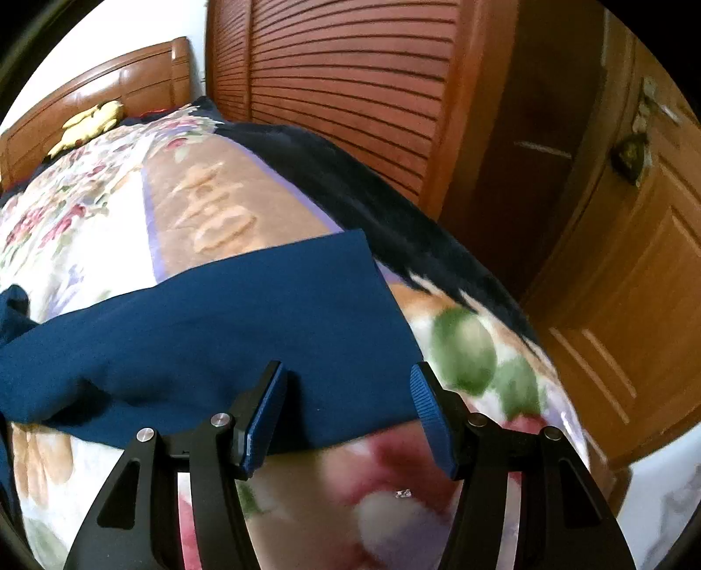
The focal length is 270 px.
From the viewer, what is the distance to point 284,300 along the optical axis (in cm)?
13.3

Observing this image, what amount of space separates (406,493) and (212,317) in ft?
0.40

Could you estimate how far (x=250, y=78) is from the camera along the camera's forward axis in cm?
52.2

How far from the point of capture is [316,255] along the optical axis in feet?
0.49

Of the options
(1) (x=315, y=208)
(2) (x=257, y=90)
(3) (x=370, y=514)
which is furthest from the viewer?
(2) (x=257, y=90)

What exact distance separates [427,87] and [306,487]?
36.0 centimetres

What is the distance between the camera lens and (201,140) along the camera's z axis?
26.6cm

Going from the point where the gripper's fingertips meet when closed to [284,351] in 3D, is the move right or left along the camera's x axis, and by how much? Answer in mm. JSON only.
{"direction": "left", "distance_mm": 29}

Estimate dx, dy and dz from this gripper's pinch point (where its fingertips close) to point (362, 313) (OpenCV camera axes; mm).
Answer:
(7, -29, 4)

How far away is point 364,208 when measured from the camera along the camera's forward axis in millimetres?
190

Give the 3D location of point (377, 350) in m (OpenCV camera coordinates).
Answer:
(0.013, 0.024, 0.122)

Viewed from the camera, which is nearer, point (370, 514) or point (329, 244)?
point (370, 514)

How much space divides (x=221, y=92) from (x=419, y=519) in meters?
1.19

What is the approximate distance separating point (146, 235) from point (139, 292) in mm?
91

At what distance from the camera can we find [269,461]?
0.10m

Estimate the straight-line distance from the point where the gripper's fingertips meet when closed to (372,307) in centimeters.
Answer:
3.5

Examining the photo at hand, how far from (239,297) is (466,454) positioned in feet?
0.39

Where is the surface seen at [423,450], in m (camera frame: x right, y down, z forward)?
(0.032, 0.064, 0.099)

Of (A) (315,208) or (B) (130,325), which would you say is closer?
(B) (130,325)

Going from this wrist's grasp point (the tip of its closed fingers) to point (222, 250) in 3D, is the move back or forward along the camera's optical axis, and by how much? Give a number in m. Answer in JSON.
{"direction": "forward", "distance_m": 0.041}

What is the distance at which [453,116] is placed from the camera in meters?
0.22

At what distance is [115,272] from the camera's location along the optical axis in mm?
169

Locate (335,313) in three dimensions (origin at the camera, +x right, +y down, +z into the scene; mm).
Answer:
(-5, 7, 132)

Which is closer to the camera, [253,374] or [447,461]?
[447,461]

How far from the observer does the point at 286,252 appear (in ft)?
0.48

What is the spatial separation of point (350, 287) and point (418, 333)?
1.62 inches

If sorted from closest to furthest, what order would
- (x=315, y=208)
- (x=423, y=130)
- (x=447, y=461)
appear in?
(x=447, y=461) < (x=315, y=208) < (x=423, y=130)
